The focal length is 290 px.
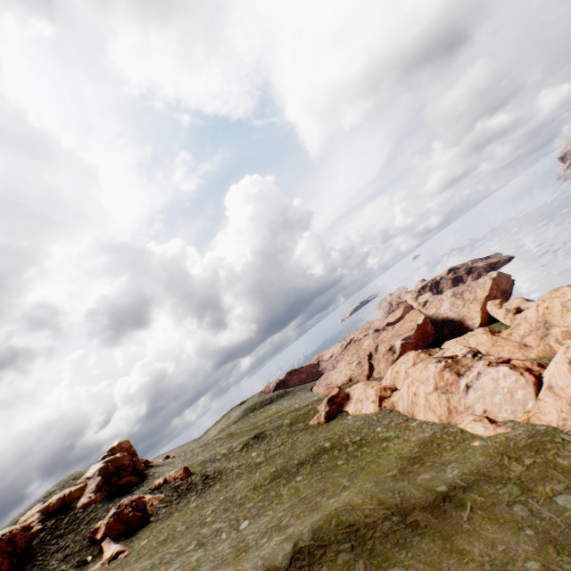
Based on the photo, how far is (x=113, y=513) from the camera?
3522 centimetres

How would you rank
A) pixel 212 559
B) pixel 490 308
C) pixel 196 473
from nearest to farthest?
pixel 212 559 → pixel 196 473 → pixel 490 308

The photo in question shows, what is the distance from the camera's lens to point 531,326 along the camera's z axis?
46.8 metres

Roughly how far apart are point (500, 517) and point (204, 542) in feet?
77.6

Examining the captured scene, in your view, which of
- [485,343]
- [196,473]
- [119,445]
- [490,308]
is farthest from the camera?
[490,308]

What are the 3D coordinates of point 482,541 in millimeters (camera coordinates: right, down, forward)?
(9964, 12947, 14461)

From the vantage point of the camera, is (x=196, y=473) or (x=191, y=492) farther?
(x=196, y=473)

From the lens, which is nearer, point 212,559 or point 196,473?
point 212,559

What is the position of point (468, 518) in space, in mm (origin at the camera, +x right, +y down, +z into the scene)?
(10446, 13292, 16266)

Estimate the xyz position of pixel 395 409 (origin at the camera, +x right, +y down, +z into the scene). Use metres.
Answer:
(16.32, 18.43, 42.28)

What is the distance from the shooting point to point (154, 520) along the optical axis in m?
34.6

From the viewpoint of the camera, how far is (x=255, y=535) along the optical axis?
22.1 metres

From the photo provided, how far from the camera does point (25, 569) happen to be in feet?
104

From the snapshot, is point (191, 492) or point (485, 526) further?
point (191, 492)

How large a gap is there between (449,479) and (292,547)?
1203cm

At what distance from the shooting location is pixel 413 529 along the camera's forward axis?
54.3 ft

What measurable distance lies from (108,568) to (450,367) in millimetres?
42152

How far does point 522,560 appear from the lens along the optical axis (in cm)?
1272

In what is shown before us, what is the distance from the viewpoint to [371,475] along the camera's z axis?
83.6ft

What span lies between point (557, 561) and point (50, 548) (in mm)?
48863

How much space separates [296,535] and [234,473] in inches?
1056

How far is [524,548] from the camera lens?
13.3 metres

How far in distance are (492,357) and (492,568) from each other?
25.7 m
